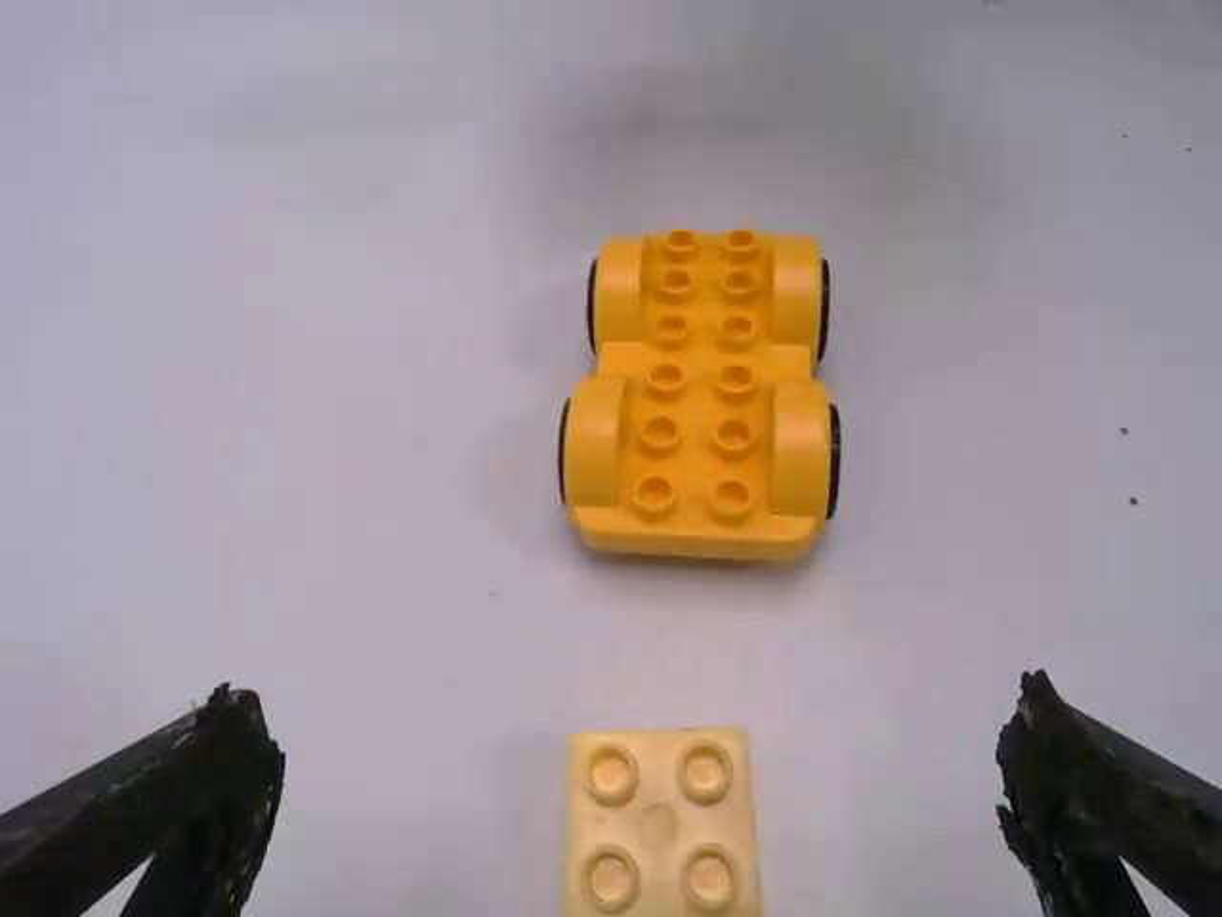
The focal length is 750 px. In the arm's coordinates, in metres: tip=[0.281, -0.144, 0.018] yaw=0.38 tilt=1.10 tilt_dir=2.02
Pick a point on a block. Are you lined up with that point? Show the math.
Block: at (661, 828)
Where the gripper would land if lowered straight down: (663, 799)
Error right in the image ≈ -0.001 m
Error up in the image ≈ -0.004 m
Image right, in the arm's axes = (cos(yaw), sin(yaw)) = (cos(0.38), sin(0.38)) = (0.929, 0.371)
Image up, in the arm's axes = (-sin(yaw), cos(yaw)) = (-0.371, 0.929)
Move = error right × image right + error up × image up = -0.001 × (0.929, 0.371) + (-0.004) × (-0.371, 0.929) = (0.001, -0.004) m
New position = tip + move = (0.281, -0.144) + (0.001, -0.004) = (0.282, -0.148) m
Length of the move = √(0.001² + (-0.004)²) = 0.004 m
Lined up (within 0.02 m)? 0.004 < 0.02, so yes
